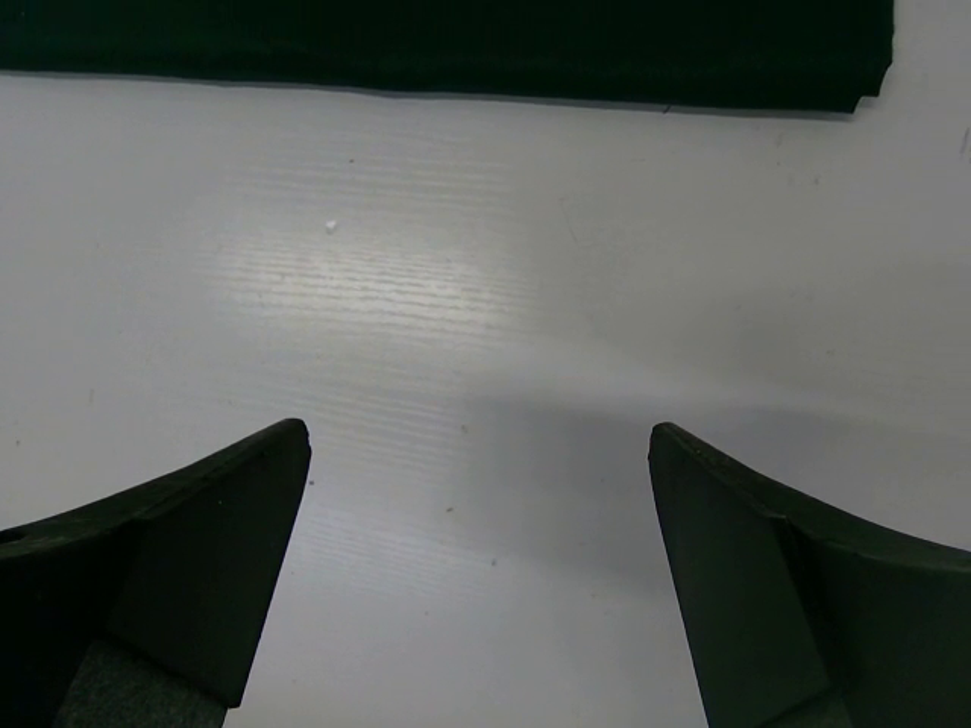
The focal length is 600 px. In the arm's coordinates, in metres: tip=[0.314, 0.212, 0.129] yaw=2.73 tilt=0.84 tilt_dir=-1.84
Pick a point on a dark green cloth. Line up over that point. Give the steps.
Dark green cloth: at (733, 53)
Spot straight below the gripper: (526, 394)
Error right in the image ≈ 0.081 m
Error up in the image ≈ 0.136 m
Image right, in the arm's axes = (cos(yaw), sin(yaw)) = (cos(2.73), sin(2.73)) = (-0.916, 0.400)
Image up, in the arm's axes = (-sin(yaw), cos(yaw)) = (-0.400, -0.916)
Move = error right * image right + error up * image up = 0.081 * (-0.916, 0.400) + 0.136 * (-0.400, -0.916) = (-0.129, -0.092) m
Target = tip + move = (0.314, 0.212) + (-0.129, -0.092) = (0.185, 0.120) m
Distance to move = sqrt((-0.129)^2 + (-0.092)^2) = 0.158 m
Lined up before the move (within 0.02 m)? 0.158 >= 0.02, so no
